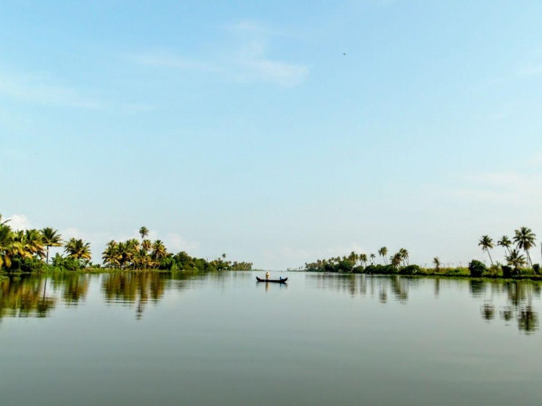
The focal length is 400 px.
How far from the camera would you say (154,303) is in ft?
117

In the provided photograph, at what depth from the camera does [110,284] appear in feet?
199

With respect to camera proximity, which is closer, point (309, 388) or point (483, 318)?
point (309, 388)

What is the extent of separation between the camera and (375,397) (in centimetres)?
1172

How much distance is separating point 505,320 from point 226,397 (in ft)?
75.1

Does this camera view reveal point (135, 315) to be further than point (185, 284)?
No

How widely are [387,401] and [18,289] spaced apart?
45218 millimetres

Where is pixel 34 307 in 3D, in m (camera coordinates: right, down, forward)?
(-16.52, 7.38, 30.02)

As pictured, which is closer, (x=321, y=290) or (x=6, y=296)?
(x=6, y=296)

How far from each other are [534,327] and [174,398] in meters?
22.7

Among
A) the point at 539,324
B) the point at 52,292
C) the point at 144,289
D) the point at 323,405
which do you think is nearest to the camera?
the point at 323,405

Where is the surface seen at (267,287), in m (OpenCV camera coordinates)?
(-0.37, 13.80, 65.96)

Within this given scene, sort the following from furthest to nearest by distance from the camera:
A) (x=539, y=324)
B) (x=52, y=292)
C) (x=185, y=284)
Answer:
1. (x=185, y=284)
2. (x=52, y=292)
3. (x=539, y=324)

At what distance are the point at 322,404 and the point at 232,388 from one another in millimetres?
2930

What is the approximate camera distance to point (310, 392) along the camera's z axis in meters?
12.1

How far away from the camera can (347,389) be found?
12448 mm

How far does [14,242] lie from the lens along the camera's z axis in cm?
7992

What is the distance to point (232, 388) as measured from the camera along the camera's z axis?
12471mm

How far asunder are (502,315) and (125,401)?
92.5ft

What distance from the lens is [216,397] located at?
1167 cm

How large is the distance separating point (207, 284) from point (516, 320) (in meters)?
53.7

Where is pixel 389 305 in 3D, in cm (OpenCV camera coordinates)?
(1112, 962, 3700)

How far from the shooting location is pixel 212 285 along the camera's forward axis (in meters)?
69.6
